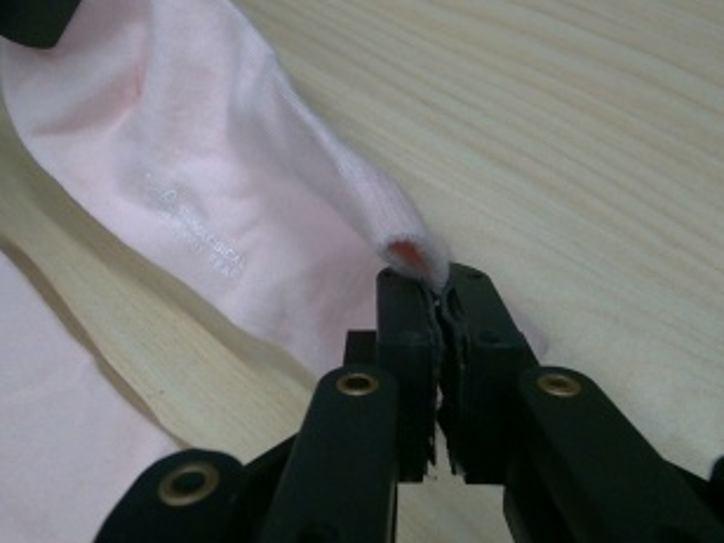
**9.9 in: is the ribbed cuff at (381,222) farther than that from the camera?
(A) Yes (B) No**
B

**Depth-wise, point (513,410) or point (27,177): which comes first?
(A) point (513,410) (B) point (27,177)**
A

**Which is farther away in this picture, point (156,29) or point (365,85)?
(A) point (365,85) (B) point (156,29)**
A

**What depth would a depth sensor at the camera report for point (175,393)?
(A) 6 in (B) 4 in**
A

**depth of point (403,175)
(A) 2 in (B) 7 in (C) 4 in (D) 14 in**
B

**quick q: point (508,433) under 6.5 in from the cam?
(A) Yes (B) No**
A

